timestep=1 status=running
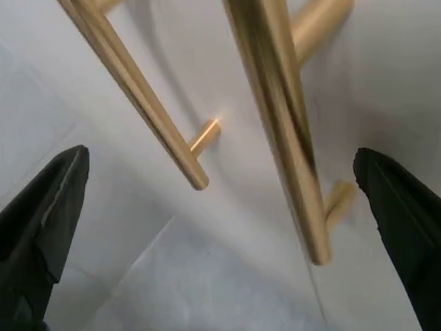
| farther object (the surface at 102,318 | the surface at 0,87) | The surface at 102,318. |
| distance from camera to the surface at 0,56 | 42.2 centimeters. |
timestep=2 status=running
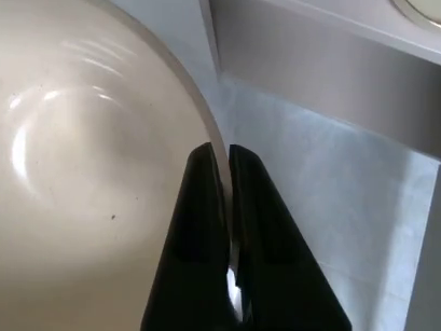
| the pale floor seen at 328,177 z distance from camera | 66.1 centimeters. |
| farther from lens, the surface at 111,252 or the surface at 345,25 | The surface at 345,25. |
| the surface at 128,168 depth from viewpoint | 16.3 centimeters. |
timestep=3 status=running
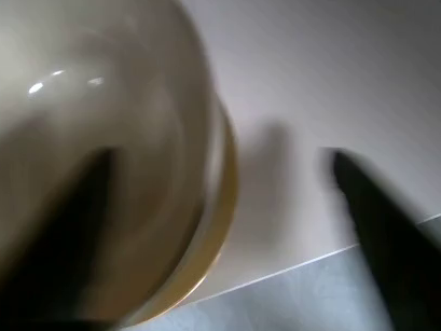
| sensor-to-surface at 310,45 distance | 17.2 centimeters. |
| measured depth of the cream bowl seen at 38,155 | 15.4 centimeters. |
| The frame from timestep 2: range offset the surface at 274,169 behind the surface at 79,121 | 51.1 centimeters. |
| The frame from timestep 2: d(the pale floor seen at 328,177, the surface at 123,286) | 55.9 centimeters. |
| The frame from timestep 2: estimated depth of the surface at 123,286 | 15.8 centimeters. |
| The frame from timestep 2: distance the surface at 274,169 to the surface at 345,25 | 40.3 centimeters. |
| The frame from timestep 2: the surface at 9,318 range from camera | 14.8 centimeters. |
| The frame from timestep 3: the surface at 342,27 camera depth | 16.9 centimeters. |
